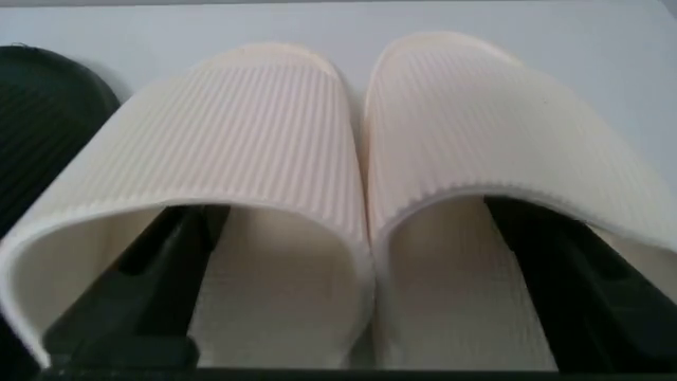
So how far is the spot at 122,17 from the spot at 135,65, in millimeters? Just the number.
38
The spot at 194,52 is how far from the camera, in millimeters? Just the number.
201
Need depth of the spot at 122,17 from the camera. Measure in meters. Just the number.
0.208
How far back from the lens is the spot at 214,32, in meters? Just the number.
0.207
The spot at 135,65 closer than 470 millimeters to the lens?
yes
